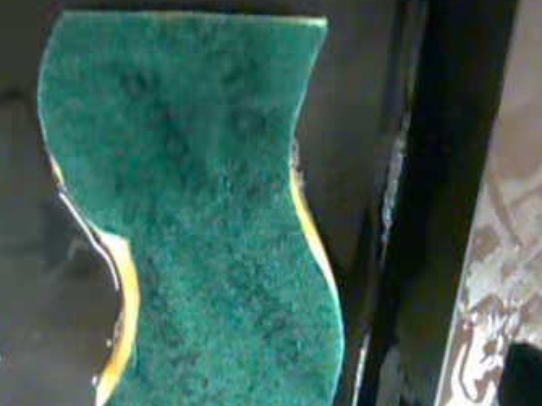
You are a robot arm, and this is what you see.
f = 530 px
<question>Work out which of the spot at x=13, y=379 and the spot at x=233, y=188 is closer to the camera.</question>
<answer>the spot at x=233, y=188</answer>
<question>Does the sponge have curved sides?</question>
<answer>Yes, wavy ones</answer>
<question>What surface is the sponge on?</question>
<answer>A dark, shiny, wet-looking surface</answer>
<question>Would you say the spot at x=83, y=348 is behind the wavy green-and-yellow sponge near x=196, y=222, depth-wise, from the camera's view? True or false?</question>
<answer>true</answer>
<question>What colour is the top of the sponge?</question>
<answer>Dark green</answer>
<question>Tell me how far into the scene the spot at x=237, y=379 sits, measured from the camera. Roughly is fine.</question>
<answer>144 mm</answer>
